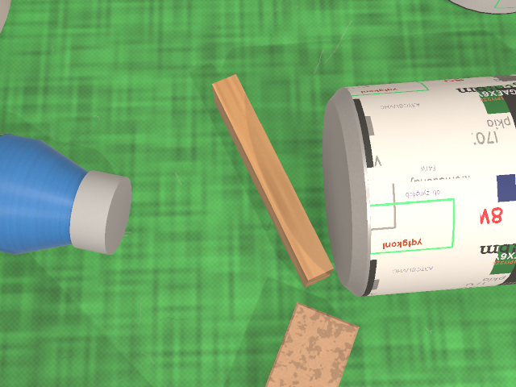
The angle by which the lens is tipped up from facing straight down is 17 degrees.
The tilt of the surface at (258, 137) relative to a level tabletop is 0 degrees.
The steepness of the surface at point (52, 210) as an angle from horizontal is 31 degrees.
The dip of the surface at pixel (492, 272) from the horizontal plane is 70 degrees.
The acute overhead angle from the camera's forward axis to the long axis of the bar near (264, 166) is 25 degrees.
